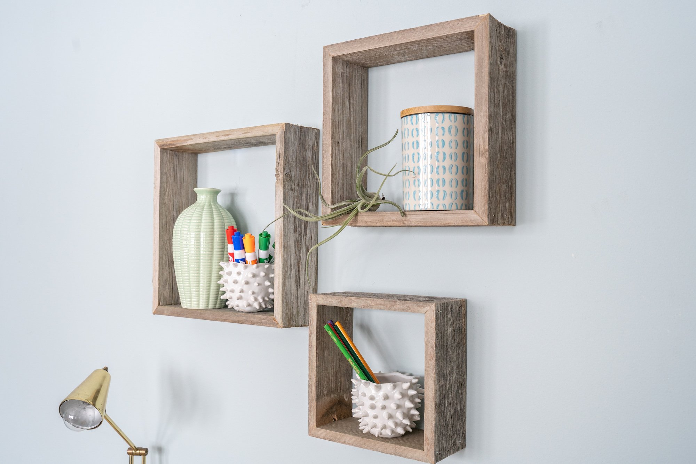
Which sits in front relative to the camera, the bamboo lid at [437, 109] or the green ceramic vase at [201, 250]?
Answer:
bamboo lid
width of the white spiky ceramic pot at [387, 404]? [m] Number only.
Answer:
0.100
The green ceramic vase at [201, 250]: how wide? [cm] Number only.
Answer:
8.6
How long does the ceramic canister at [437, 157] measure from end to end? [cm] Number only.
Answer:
13.3
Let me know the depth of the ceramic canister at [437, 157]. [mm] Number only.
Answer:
1157
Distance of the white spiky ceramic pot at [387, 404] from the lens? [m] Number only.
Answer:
1.174
